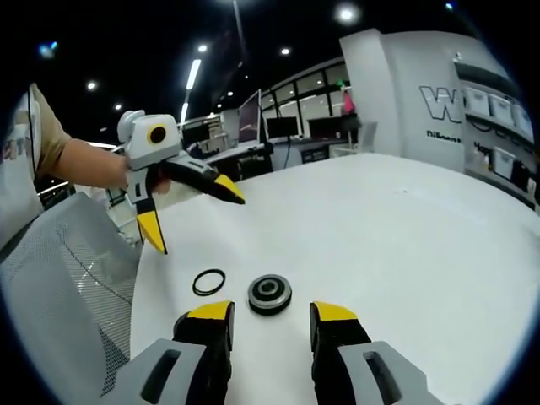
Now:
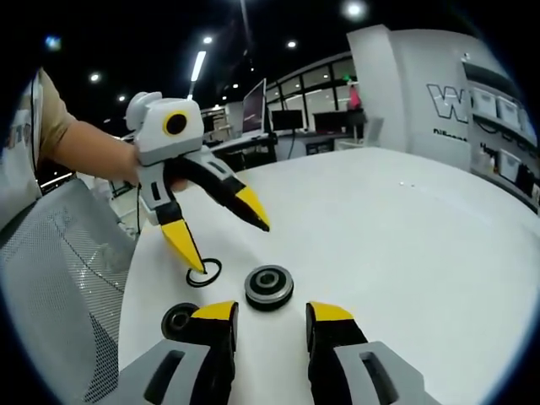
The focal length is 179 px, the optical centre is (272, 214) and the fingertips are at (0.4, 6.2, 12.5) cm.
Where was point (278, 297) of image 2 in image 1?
[278, 303]
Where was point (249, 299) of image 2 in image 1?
[252, 305]
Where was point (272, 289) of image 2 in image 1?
[273, 296]
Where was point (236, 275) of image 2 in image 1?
[240, 284]
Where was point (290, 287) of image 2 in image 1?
[289, 294]
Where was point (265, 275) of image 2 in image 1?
[266, 284]
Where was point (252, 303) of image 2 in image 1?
[255, 308]
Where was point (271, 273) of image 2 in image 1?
[271, 282]
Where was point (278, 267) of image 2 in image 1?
[278, 277]
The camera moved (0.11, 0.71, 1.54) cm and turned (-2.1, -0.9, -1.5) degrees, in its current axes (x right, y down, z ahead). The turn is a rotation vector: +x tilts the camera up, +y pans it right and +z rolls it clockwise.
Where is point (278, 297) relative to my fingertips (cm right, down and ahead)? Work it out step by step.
Match in image 1: (278, 303)
Lens distortion: small
With the camera's turn undone = (278, 303) rotated by (2.1, 0.9, 1.5) degrees = (278, 295)
Shift in y = 295 − 297 = -2 px, too small to triangulate
Depth by eye ≈ 13.1 cm
Right of the camera ≈ 0.5 cm
Down from the camera ≈ 6.6 cm
Offset = (right, down, depth) − fingertips = (0.5, 6.6, 13.1) − (0.4, 6.2, 12.5) = (0.1, 0.4, 0.6) cm
Would the fingertips close on that exact spot? maybe
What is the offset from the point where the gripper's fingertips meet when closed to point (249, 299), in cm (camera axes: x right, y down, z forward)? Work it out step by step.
Match in image 1: (252, 305)
Lens distortion: small
With the camera's turn undone = (252, 305) rotated by (2.1, 0.9, 1.5) degrees = (253, 296)
Shift in x = 253 − 249 = 4 px, too small to triangulate
Depth by eye ≈ 14.1 cm
Right of the camera ≈ -2.0 cm
Down from the camera ≈ 7.3 cm
Offset = (right, down, depth) − fingertips = (-2.0, 7.3, 14.1) − (0.4, 6.2, 12.5) = (-2.4, 1.1, 1.6) cm
Would the fingertips close on that exact spot? no
